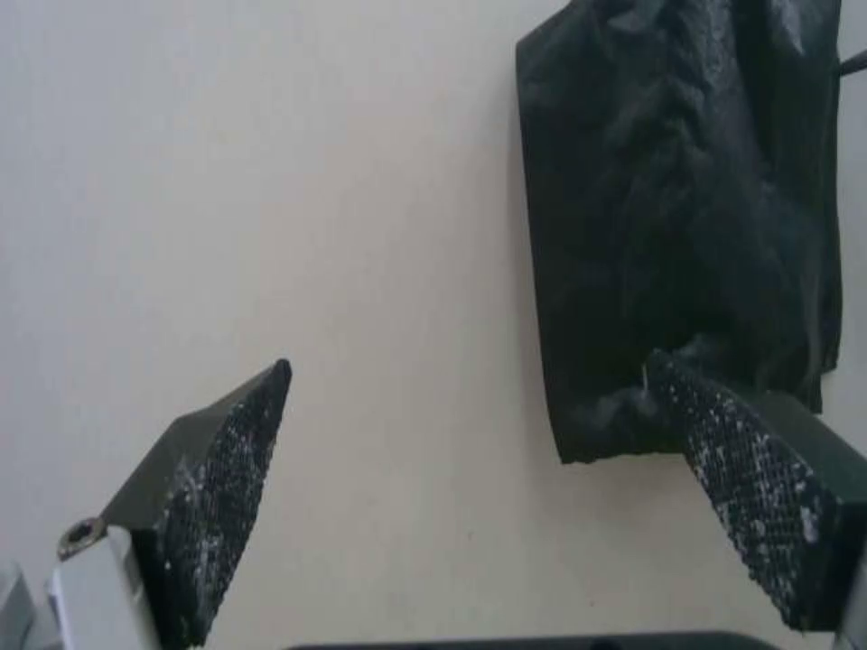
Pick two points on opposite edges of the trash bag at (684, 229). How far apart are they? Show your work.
True span ≈ 29.6 cm
Edge pixels: (530, 231), (837, 229)
Apparent span = sqrt((837 - 530)^2 + (231 - 229)^2) = 307 px
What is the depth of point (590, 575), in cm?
51.3
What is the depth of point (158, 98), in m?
0.387
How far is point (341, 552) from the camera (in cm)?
48.4
